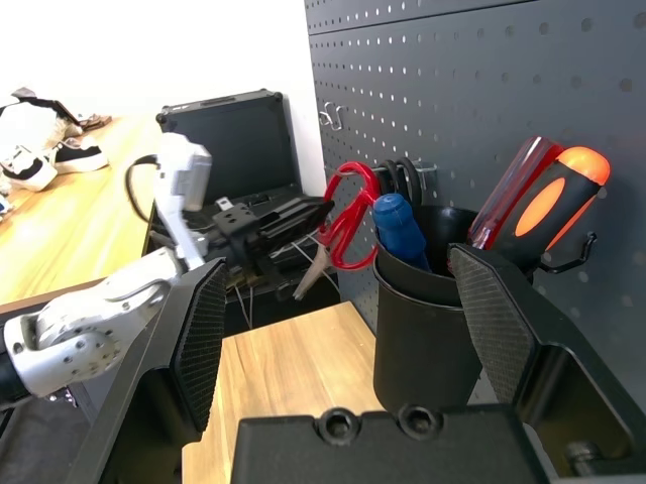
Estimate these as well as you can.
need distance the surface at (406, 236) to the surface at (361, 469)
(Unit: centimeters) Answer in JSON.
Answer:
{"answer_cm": 23.2}
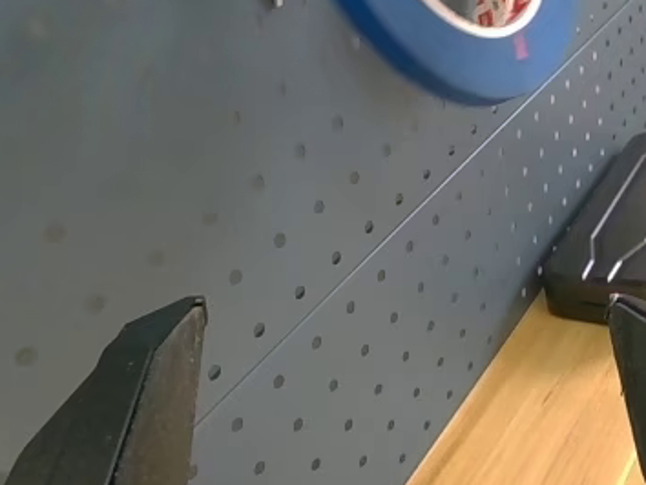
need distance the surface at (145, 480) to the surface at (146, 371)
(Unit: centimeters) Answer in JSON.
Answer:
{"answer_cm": 1.5}
